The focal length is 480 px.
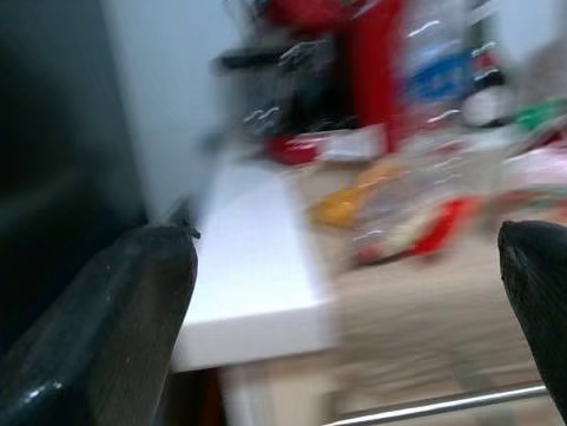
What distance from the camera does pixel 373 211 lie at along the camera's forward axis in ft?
1.209

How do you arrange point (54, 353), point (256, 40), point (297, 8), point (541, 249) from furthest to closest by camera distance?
point (256, 40) > point (297, 8) > point (541, 249) > point (54, 353)

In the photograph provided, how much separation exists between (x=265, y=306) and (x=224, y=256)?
0.094 metres

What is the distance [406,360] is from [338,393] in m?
0.054

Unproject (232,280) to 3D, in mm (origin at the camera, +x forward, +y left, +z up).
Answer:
(374, 38, -51)

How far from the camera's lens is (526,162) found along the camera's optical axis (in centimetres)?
33.0

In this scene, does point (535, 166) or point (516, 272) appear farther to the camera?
point (535, 166)

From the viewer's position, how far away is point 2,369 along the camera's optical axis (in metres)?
0.061

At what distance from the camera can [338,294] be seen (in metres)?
0.326

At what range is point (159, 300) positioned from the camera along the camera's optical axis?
82 mm

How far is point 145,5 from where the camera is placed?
0.819 meters

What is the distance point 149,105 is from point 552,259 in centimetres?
84.2

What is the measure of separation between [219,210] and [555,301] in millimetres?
467

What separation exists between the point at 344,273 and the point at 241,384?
10.7 cm

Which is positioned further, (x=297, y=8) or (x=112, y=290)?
(x=297, y=8)

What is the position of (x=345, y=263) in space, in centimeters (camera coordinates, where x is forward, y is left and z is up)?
(35.9, -4.7, -3.8)

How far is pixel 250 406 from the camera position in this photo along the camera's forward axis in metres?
0.355

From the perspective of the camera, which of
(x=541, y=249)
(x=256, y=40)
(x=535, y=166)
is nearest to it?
(x=541, y=249)

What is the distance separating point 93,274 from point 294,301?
262 mm

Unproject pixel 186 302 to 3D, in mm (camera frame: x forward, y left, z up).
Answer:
(98, 19, -18)

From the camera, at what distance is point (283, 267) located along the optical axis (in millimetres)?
376

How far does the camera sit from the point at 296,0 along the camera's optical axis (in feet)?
1.867

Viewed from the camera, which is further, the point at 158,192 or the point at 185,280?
the point at 158,192
